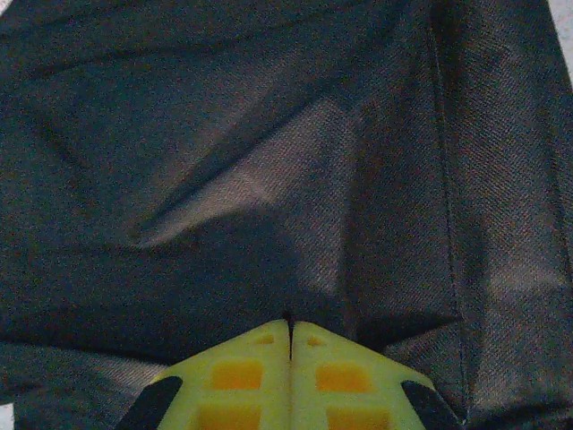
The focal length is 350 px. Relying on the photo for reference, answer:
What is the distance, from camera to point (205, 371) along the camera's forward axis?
0.067 metres

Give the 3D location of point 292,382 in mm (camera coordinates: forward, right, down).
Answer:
(64, 1, 31)

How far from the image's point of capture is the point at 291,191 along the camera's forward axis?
0.104 m

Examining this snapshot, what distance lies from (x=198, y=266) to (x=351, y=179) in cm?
5.6

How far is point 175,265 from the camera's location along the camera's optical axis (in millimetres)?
116

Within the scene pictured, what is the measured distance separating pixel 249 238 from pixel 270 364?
0.152 ft

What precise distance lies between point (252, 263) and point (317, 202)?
28mm

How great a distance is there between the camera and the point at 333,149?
103 millimetres

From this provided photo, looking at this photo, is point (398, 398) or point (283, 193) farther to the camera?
point (283, 193)

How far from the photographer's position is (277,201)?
0.105 metres

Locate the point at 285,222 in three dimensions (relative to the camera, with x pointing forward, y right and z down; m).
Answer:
(0.105, 0.000, 0.002)

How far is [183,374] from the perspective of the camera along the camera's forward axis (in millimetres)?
65

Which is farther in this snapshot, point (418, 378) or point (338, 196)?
point (338, 196)

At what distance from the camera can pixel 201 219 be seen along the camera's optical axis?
111 mm

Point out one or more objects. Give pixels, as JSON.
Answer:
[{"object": "creased black fabric", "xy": [269, 161]}]

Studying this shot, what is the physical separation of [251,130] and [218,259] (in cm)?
4.4

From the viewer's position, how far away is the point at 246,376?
7.0 centimetres
